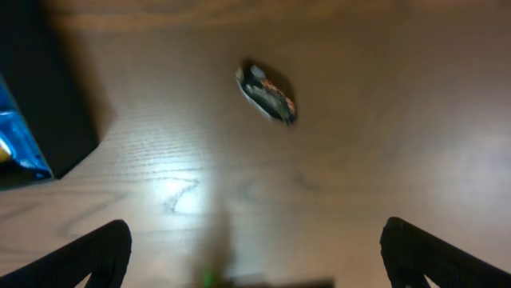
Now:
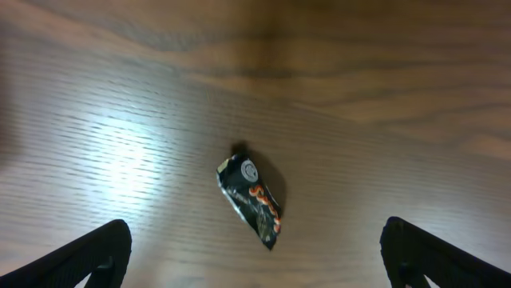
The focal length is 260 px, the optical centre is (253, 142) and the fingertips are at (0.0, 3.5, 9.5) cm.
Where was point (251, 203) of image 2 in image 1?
[266, 93]
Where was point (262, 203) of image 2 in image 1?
[273, 90]
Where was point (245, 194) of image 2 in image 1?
[259, 85]
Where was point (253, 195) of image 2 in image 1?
[265, 84]
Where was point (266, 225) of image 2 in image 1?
[282, 106]
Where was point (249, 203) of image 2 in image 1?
[265, 93]
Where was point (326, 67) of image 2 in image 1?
out of view
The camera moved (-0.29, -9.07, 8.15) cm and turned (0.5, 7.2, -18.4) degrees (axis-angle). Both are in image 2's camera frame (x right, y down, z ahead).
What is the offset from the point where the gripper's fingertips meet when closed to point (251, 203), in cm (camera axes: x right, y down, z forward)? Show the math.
Same point in image 1: (266, 93)
Lens distortion: small
Without the rotation = (266, 93) rotated by (-0.5, -7.2, 18.4) degrees = (248, 97)
Shift in y = 97 − 203 = -106 px
Pixels from centre = 97 − 142 = -45 px
Depth = (focal length × move down − pixels from centre × move ahead) ÷ shift = (260 × (-9.07) − (-45) × 8.15) ÷ (-106) = (-2358.2 − (-366.75)) ÷ (-106) = -1991.45 ÷ (-106) = 18.8 cm
Right of the camera = (x − centre x) × depth ÷ focal length = (251 − 253) × 18.8 ÷ 260 = -0.1 cm
Down from the camera = (y − centre y) × depth ÷ focal length = (203 − 142) × 18.8 ÷ 260 = 4.4 cm
Offset = (right, down, depth) − fingertips = (-0.1, 4.4, 18.8) − (0.0, 3.5, 9.5) = (-0.1, 0.9, 9.3) cm
If I closed now, would that point be between the fingertips? no
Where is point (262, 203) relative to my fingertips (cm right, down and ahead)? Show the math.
Same point in image 1: (273, 90)
Lens distortion: small
Without the rotation = (273, 90) rotated by (-0.5, -7.2, 18.4) degrees = (256, 96)
Shift in y = 96 − 203 = -107 px
Pixels from centre = 96 − 142 = -46 px
Depth = (focal length × move down − pixels from centre × move ahead) ÷ shift = (260 × (-9.07) − (-46) × 8.15) ÷ (-107) = (-2358.2 − (-374.9)) ÷ (-107) = -1983.3 ÷ (-107) = 18.5 cm
Right of the camera = (x − centre x) × depth ÷ focal length = (262 − 253) × 18.5 ÷ 260 = 0.6 cm
Down from the camera = (y − centre y) × depth ÷ focal length = (203 − 142) × 18.5 ÷ 260 = 4.3 cm
Offset = (right, down, depth) − fingertips = (0.6, 4.3, 18.5) − (0.0, 3.5, 9.5) = (0.6, 0.8, 9.0) cm
If I closed now, would that point be between the fingertips? no
